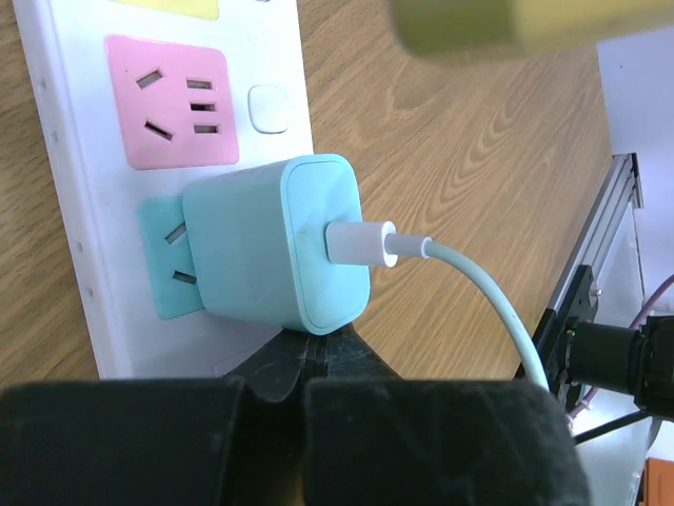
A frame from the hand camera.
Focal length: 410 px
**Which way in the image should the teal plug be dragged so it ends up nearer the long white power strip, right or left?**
left

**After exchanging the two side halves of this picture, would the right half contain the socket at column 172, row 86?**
yes

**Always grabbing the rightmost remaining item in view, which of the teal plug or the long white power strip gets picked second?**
the long white power strip

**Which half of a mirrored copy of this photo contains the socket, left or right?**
right

